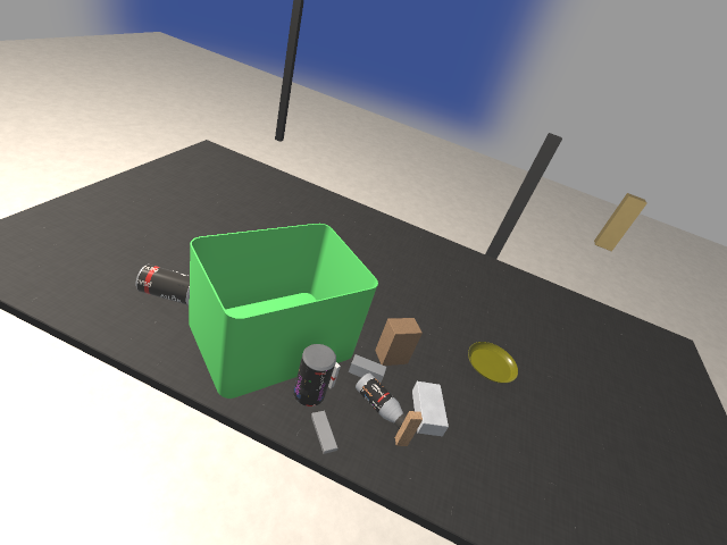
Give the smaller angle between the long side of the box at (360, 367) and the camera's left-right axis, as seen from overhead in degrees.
16 deg
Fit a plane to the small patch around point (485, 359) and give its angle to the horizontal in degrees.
0 deg
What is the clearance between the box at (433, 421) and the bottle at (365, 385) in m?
0.025 m
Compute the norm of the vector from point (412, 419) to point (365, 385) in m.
0.140 m
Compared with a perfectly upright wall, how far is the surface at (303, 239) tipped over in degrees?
0 deg
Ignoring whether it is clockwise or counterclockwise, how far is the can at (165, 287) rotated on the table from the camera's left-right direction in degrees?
8 deg
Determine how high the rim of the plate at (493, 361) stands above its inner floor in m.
0.014 m
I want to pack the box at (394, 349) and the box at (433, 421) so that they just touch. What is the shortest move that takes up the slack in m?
0.075 m
